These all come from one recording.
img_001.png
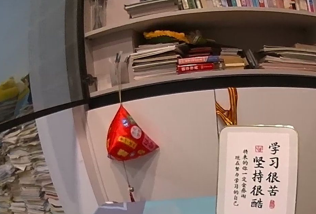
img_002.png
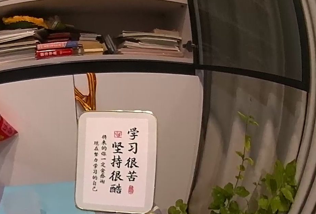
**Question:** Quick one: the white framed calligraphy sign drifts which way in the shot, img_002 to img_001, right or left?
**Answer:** Right.

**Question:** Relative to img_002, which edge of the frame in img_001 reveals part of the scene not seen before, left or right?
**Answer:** Left.

